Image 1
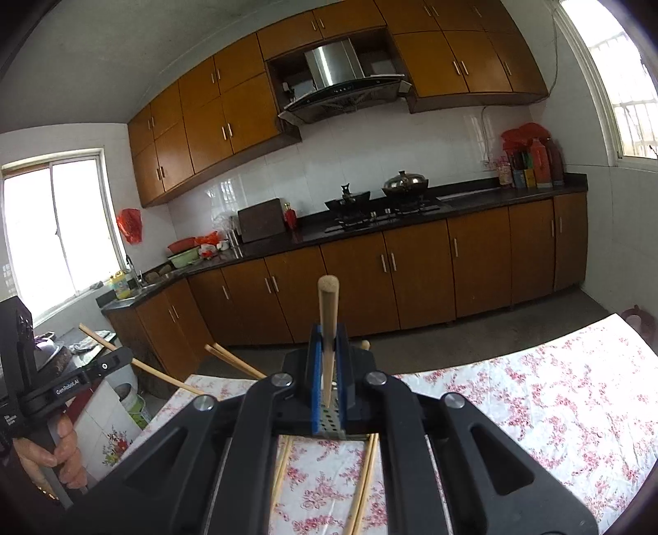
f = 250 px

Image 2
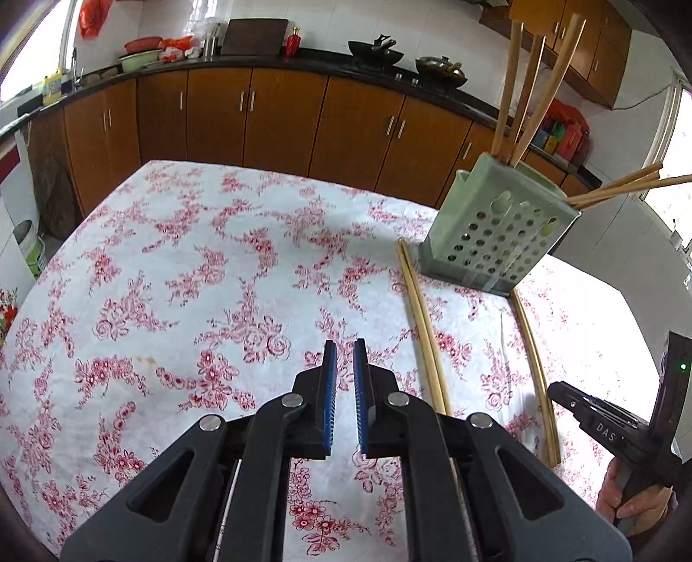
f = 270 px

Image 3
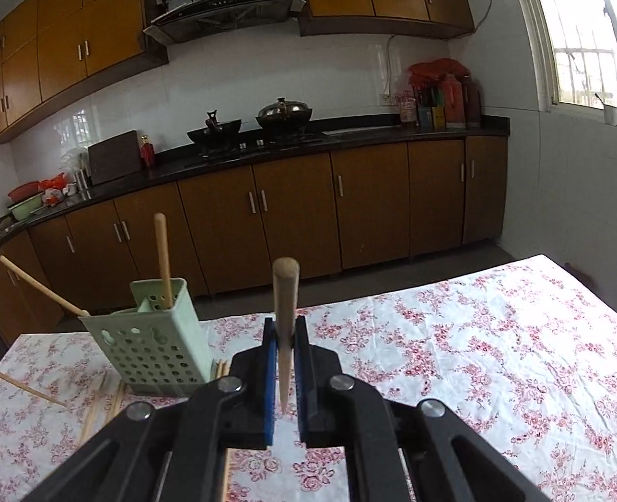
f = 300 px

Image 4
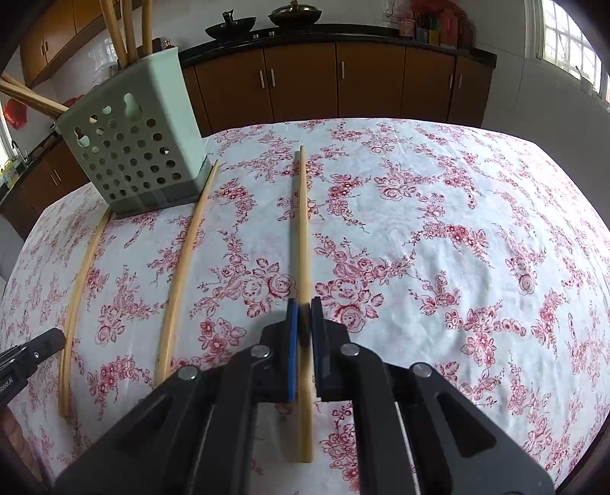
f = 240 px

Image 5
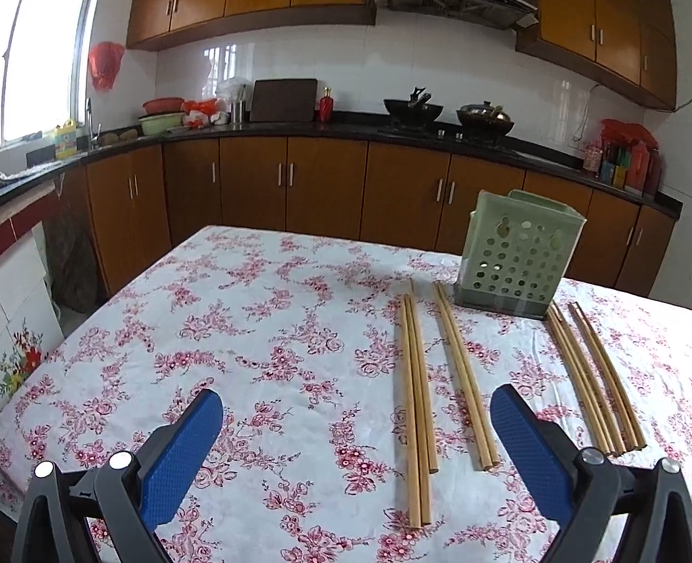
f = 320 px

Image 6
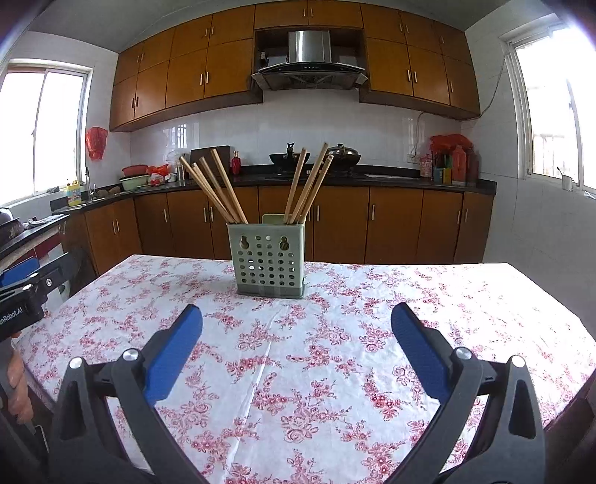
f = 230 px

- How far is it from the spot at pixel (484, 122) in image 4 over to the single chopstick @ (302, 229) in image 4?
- around 1.92 m
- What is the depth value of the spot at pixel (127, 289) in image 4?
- around 0.14 m
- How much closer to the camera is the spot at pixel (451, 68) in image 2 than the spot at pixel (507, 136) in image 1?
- 0.37 m
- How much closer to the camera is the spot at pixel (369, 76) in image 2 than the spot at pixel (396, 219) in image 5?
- 0.54 m
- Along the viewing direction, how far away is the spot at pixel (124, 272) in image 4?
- around 0.16 m
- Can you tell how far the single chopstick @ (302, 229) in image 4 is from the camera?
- around 0.16 m
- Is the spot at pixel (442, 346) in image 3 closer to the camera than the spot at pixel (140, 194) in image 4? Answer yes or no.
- no
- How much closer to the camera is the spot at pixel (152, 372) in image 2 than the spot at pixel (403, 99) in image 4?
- 0.98 m
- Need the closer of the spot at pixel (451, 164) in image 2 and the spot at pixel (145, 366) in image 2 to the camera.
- the spot at pixel (145, 366) in image 2
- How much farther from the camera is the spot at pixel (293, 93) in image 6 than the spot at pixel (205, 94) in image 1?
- 0.31 m
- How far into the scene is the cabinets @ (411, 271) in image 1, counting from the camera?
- around 1.42 m
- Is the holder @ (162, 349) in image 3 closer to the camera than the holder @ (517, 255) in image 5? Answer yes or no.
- yes
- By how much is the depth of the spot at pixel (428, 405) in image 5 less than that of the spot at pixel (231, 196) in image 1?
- 1.87 m
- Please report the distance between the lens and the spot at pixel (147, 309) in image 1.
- around 1.37 m
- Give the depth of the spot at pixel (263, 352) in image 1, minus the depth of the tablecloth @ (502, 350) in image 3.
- 1.51 m
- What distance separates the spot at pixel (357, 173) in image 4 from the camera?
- around 0.21 m
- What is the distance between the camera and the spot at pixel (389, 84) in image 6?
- around 1.36 m
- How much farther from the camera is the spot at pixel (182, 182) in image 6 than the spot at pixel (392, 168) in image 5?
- 0.38 m
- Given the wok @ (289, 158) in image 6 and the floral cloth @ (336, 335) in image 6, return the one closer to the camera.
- the floral cloth
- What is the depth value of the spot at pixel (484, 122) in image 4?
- around 1.17 m
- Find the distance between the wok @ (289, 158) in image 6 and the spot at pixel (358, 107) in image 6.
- around 0.89 m
